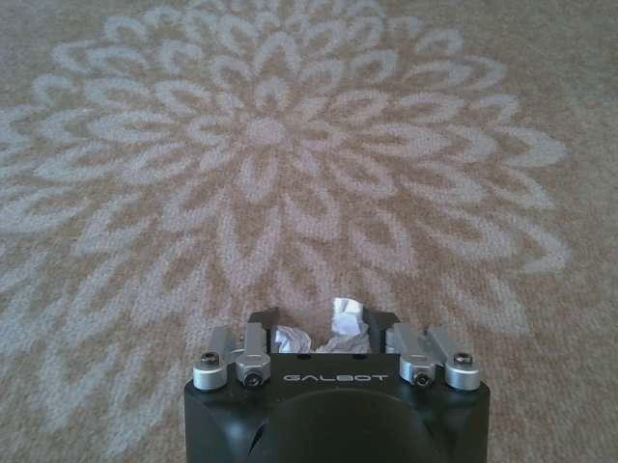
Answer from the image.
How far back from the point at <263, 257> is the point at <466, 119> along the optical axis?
6.5 centimeters

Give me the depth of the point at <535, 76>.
33.7 centimeters

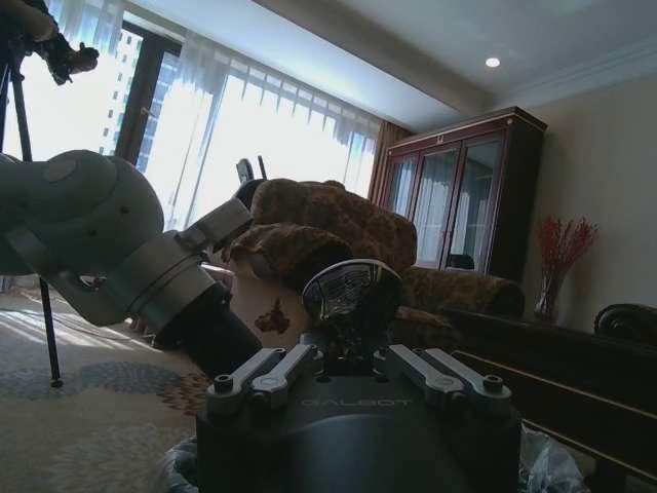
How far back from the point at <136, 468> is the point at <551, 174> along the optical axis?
222.2 centimeters

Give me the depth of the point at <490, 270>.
294.0 centimeters

